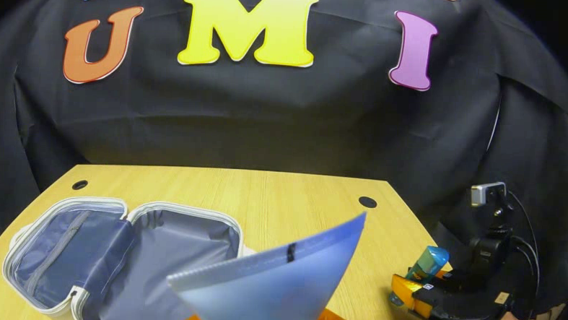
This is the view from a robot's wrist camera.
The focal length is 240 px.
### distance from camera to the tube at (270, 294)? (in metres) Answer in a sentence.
The estimated depth of the tube at (270, 294) from the camera is 0.057 metres.

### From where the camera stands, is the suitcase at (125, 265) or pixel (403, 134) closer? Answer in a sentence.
Measured from the camera, the closer of the suitcase at (125, 265) and pixel (403, 134) is the suitcase at (125, 265).

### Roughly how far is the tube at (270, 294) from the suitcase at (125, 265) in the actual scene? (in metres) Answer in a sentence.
The vector from the tube at (270, 294) to the suitcase at (125, 265) has a length of 0.343 metres.

